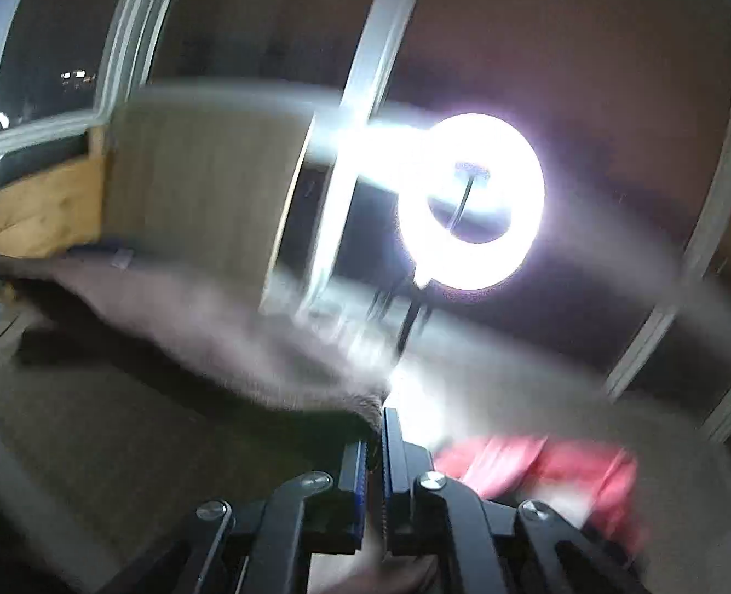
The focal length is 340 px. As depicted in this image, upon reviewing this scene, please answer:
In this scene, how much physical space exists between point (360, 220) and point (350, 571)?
2.212 feet

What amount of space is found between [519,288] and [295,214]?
0.56m

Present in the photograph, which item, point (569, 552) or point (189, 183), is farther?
point (189, 183)

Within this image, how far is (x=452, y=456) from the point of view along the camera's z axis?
0.44 metres

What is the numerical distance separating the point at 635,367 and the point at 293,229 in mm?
1019

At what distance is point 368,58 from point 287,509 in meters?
0.71

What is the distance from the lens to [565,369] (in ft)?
2.70

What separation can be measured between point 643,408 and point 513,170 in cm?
89.5

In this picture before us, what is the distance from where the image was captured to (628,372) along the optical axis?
0.76 metres

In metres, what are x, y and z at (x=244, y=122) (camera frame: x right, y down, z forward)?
(-0.250, -0.366, 0.608)

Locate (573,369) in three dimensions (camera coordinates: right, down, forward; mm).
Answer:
(592, 195, 824)

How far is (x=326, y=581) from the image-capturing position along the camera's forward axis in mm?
294

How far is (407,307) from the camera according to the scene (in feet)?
2.79

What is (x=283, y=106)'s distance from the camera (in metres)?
0.59

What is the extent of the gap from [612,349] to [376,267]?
0.71 meters

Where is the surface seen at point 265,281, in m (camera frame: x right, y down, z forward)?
(-0.210, -0.036, 0.699)

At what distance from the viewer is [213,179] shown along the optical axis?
2.124 ft

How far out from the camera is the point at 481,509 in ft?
0.20

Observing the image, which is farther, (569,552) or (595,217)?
(595,217)

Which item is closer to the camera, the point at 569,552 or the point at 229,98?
the point at 569,552

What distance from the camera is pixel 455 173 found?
23.70 inches
